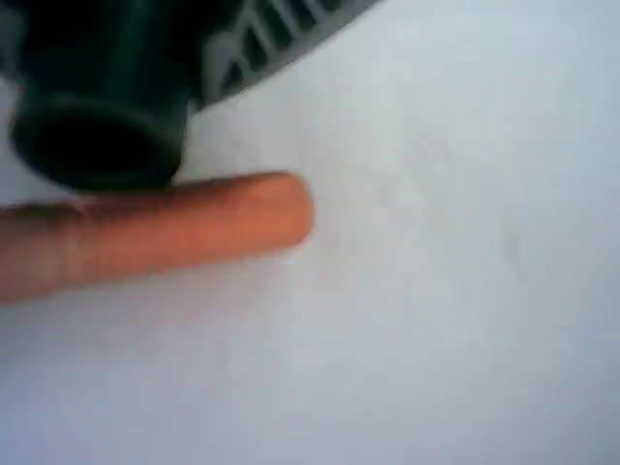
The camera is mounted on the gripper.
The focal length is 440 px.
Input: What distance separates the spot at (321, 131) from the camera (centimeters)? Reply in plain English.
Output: Looks like 13.7 cm.
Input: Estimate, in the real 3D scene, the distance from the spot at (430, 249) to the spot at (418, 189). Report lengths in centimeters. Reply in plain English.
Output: They're about 2.2 cm apart.
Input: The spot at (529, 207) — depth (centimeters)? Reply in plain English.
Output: I'd say 13.5 cm.
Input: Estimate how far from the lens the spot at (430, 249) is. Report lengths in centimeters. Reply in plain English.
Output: About 14.7 cm from the camera.
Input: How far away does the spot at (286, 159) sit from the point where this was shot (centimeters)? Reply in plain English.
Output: It's roughly 14.2 cm from the lens.
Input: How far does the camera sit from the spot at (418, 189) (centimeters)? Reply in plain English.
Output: I'd say 13.9 cm.
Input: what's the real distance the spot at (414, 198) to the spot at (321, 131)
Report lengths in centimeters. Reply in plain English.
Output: My estimate is 3.6 cm.
